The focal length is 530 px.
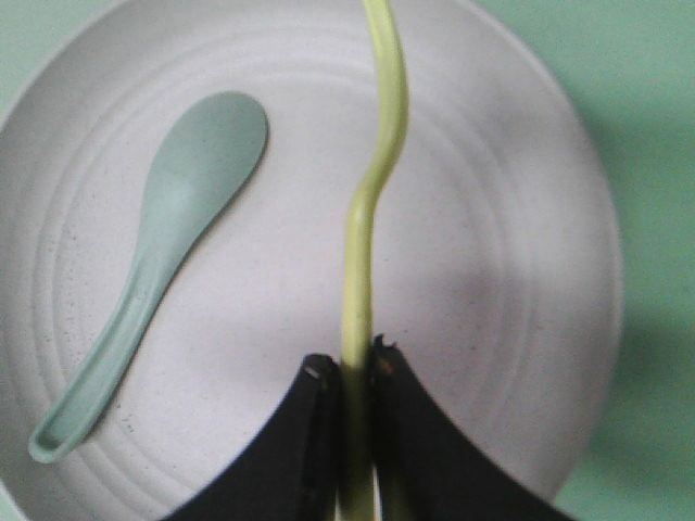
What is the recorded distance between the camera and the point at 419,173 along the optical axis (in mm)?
201

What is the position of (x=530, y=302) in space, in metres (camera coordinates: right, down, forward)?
(0.064, 0.019, 0.185)

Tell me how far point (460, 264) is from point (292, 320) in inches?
2.61

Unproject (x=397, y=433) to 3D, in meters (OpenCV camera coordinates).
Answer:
(0.008, 0.028, 0.081)

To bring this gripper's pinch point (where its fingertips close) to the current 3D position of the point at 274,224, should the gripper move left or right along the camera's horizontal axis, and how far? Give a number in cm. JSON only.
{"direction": "left", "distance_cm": 3.0}

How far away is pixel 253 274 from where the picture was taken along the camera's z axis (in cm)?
20.4

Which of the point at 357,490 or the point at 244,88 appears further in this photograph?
the point at 244,88

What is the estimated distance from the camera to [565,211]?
6.87 inches

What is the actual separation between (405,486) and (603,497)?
0.515 ft

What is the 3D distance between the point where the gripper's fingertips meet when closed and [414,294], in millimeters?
86

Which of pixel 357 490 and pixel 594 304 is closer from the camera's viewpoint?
pixel 357 490

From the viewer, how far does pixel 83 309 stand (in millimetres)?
207

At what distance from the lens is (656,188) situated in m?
0.194

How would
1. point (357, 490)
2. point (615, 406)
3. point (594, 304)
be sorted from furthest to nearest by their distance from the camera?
point (615, 406)
point (594, 304)
point (357, 490)

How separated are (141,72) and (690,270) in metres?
0.213

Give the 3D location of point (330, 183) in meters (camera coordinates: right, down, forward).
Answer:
(-0.005, -0.025, 0.204)

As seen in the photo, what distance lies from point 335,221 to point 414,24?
75mm

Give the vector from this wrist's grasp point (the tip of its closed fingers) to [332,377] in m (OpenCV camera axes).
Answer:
(-0.005, -0.008, -0.017)

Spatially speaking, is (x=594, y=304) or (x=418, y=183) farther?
(x=418, y=183)

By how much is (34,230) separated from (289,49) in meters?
0.120

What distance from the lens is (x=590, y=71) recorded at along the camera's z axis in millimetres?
200

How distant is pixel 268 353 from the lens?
0.201 m

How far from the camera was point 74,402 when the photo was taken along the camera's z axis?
0.666 ft

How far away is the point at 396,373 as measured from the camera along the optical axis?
0.330ft

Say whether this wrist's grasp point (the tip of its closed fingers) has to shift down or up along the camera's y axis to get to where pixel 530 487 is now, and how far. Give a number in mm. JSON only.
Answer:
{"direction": "down", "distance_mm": 42}

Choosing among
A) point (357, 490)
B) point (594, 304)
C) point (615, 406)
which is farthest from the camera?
point (615, 406)

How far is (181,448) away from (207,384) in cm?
2.5
